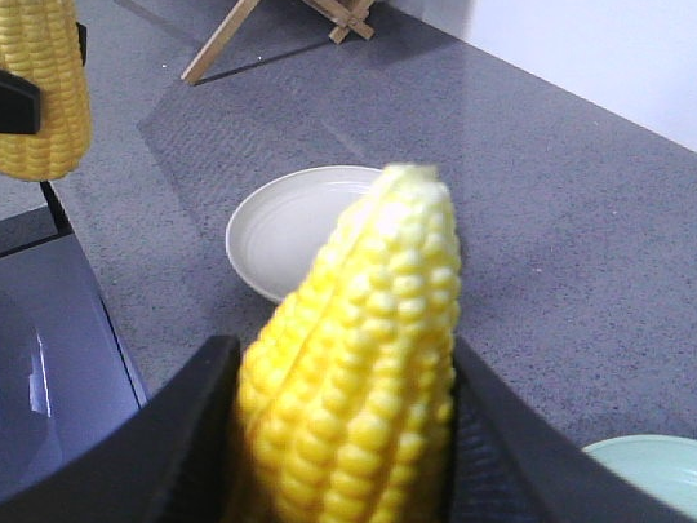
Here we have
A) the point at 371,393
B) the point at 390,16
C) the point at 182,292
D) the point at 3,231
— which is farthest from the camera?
the point at 390,16

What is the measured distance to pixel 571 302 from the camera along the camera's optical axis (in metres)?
0.545

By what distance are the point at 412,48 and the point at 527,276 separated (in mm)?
491

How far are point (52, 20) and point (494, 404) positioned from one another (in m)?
0.222

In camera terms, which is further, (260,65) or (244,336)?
(260,65)

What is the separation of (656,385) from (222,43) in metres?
0.663

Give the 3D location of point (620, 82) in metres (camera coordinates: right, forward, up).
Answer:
(0.320, 0.750, 0.212)

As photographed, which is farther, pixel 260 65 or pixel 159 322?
pixel 260 65

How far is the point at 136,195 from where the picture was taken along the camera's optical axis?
676 mm

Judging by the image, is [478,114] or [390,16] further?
[390,16]

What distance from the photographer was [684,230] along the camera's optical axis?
61.0 centimetres

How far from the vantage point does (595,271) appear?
0.572 meters

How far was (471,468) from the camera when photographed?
0.093m

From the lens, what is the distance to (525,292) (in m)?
0.555

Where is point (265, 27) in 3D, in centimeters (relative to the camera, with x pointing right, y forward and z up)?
(-13.1, 99.5, 37.2)

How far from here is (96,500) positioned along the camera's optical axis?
2.67 inches

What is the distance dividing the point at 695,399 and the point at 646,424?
0.047 meters

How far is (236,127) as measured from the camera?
30.72 inches

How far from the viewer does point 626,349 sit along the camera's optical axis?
1.667 ft

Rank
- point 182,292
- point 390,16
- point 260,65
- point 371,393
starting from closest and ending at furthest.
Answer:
point 371,393, point 182,292, point 260,65, point 390,16

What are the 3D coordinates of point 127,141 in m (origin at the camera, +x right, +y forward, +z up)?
(-0.265, 0.759, 0.145)

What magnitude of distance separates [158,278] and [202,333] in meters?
0.087

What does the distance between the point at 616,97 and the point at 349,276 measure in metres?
0.769
